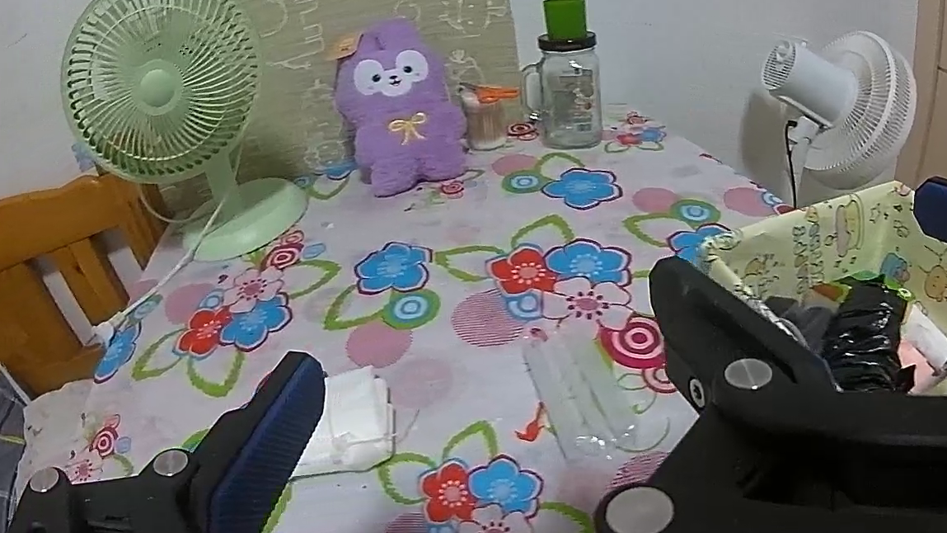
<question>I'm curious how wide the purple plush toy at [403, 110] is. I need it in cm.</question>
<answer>13.2 cm</answer>
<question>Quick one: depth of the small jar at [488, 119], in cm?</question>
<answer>65.1 cm</answer>
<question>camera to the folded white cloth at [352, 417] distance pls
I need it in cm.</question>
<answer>27.9 cm</answer>
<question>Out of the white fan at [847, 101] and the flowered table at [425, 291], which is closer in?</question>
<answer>the flowered table</answer>
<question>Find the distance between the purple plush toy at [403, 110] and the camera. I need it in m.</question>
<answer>0.572 m</answer>
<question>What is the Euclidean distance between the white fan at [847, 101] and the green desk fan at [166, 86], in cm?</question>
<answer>93.8 cm</answer>
